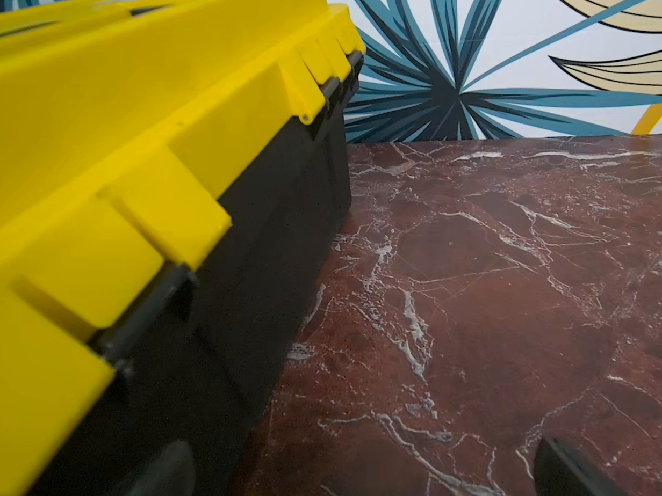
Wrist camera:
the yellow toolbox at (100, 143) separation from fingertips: 10.4 cm
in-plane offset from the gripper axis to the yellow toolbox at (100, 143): left: 6.9 cm, up: 6.9 cm
